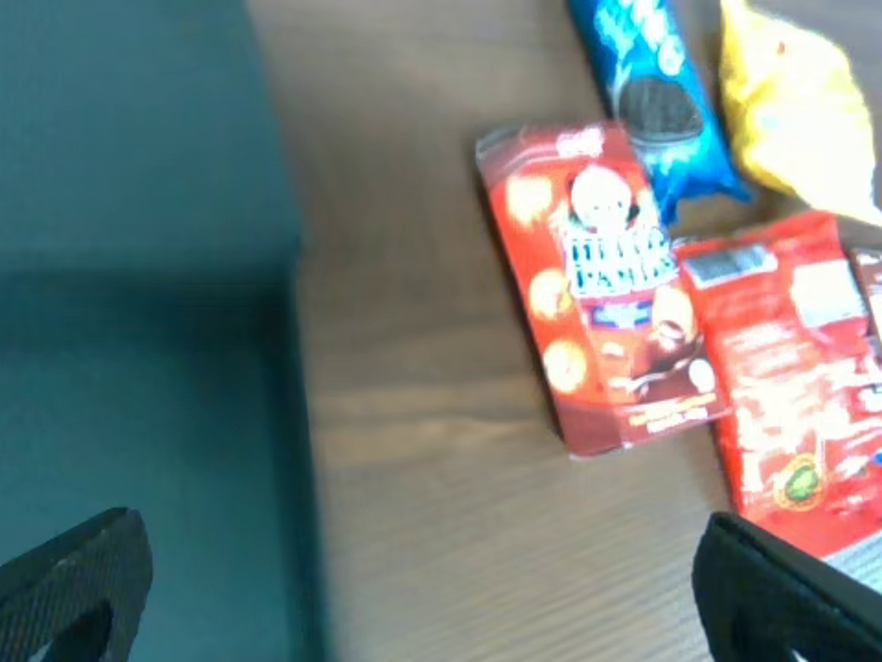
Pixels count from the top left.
Question: Suppose a sheet of paper hides the photo's left half. Would most of the red foil packet located at [587, 245] be hidden?
Answer: no

Question: Which direction word would guide someone correctly about where the blue Oreo pack located at [627, 28] is relative to the yellow snack packet located at [794, 107], left or right?
Answer: left

Question: Is the left half of the image free of the blue Oreo pack located at [627, 28]?
Answer: yes

Question: If this photo were flipped left to right, would the yellow snack packet located at [794, 107] appear to the left or right of the red foil packet located at [587, 245]?
Answer: left

